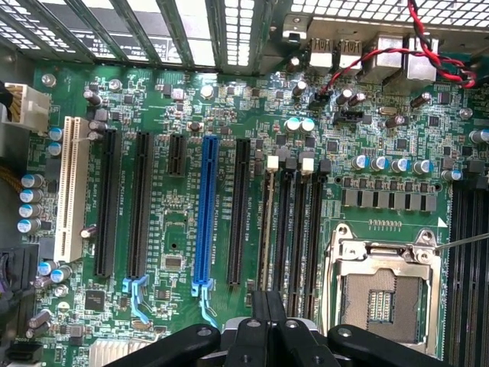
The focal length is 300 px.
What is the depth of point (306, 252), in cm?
19.3
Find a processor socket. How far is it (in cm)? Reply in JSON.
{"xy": [381, 295], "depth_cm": 19.3}
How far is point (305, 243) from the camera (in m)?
0.19
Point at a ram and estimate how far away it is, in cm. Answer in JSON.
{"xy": [264, 236], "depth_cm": 19.3}
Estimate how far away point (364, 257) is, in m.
0.19
